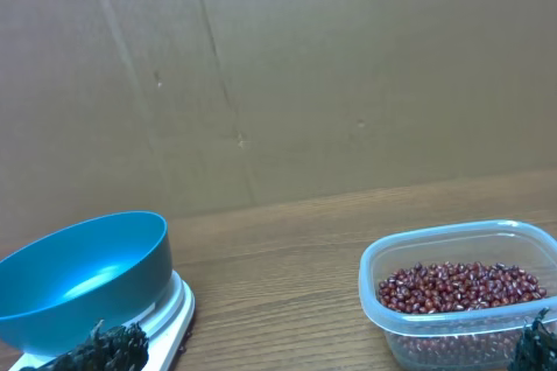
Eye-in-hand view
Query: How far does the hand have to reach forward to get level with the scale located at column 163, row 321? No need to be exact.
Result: about 203 mm
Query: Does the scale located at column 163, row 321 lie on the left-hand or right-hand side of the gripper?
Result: left
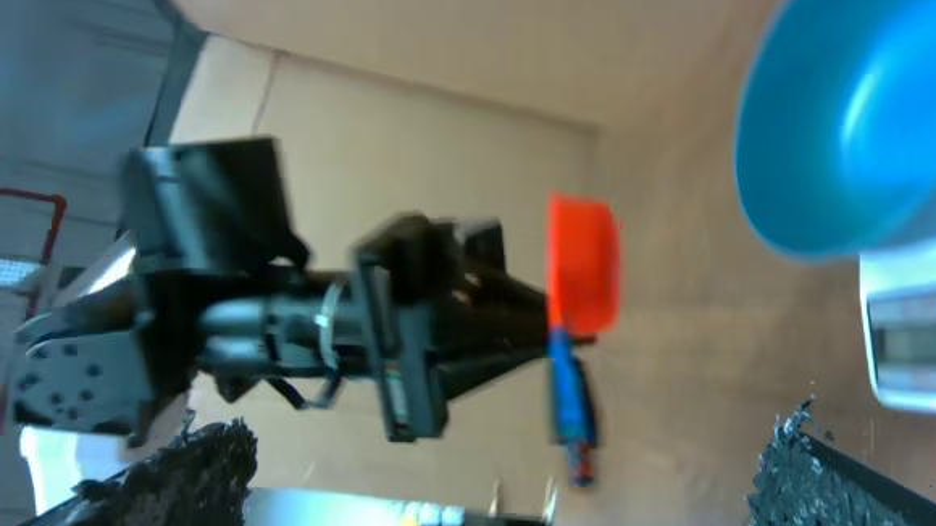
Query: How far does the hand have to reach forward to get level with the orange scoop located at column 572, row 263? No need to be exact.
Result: about 102 mm
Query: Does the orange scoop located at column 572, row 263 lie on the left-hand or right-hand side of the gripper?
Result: right
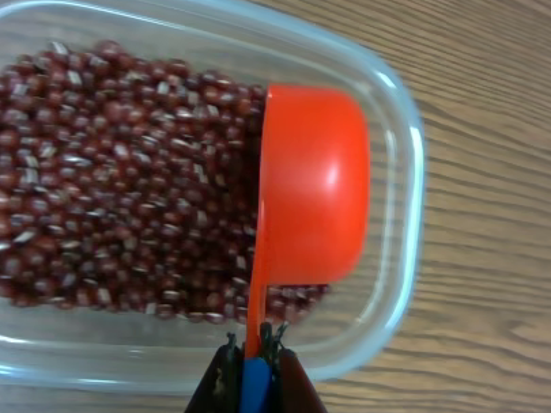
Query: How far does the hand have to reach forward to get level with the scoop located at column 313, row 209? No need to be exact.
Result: about 29 mm
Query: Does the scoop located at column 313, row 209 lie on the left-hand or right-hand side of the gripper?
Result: right
